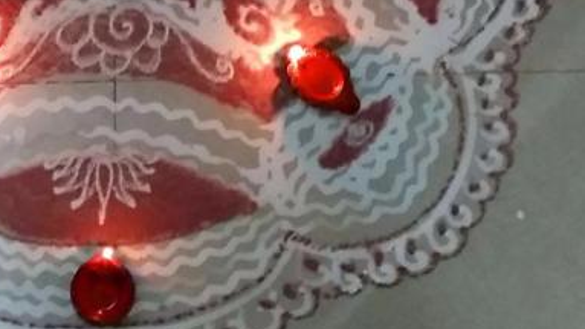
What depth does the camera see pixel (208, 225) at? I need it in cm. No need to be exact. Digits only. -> 183
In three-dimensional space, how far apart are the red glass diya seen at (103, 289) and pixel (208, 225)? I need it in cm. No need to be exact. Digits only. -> 14
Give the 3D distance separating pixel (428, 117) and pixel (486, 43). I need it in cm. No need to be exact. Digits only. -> 11
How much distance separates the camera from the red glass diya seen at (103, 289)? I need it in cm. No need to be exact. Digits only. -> 179
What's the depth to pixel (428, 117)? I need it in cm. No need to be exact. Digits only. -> 185
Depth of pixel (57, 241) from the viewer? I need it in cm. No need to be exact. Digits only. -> 183
